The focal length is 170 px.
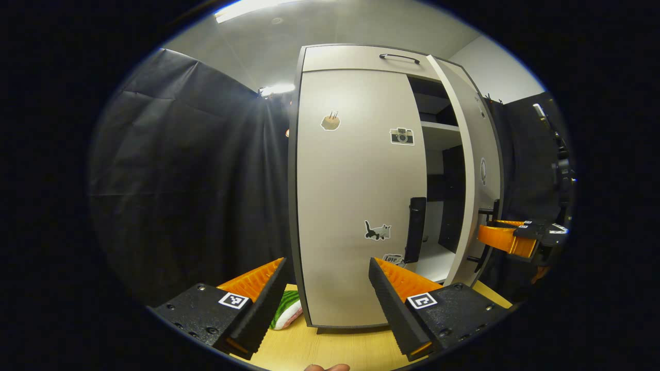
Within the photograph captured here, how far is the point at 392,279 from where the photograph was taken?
10.1cm

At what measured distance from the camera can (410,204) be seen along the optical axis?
0.841 ft

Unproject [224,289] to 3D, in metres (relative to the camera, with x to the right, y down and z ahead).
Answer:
(-0.070, 0.077, 0.073)

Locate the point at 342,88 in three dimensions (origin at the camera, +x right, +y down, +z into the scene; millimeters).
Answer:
(27, -236, 287)

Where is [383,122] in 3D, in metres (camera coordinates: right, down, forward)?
(0.103, -0.142, 0.281)

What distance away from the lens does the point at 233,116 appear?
0.654 m

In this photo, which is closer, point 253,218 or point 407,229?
point 407,229

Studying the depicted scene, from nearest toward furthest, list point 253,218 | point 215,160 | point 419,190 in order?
1. point 419,190
2. point 215,160
3. point 253,218

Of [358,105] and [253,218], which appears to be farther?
[253,218]

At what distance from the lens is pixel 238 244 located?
696mm

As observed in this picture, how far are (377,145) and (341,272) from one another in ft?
0.980

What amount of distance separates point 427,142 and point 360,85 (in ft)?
0.973

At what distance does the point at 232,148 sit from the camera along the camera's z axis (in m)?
0.685

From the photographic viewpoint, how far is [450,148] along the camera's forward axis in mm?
456

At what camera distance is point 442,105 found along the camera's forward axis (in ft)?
1.367

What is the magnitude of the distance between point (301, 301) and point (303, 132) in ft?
1.508

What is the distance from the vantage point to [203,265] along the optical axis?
46.6 cm

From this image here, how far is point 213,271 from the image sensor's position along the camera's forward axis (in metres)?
0.504

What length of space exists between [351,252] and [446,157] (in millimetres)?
514

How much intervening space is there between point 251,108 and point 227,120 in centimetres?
21.7

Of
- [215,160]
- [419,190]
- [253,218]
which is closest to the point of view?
[419,190]

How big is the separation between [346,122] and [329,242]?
0.264 metres

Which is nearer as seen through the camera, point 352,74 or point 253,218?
point 352,74
